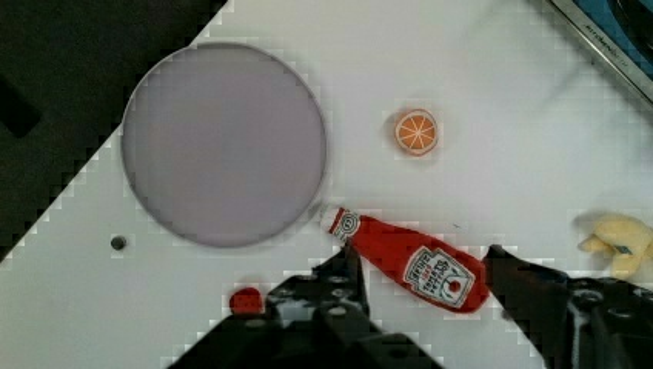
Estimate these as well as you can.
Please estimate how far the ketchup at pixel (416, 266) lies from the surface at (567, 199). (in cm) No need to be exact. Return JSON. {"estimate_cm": 23}
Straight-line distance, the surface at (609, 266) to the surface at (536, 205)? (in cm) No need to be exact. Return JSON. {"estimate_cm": 12}
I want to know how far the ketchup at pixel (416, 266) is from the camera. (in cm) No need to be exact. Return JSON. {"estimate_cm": 56}
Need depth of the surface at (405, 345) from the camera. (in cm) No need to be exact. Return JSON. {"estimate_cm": 9}
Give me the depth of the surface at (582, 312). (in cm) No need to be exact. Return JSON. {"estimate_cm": 12}
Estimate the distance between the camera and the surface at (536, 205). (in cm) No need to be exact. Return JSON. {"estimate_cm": 61}
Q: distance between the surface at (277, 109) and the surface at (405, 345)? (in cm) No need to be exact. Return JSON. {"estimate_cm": 51}
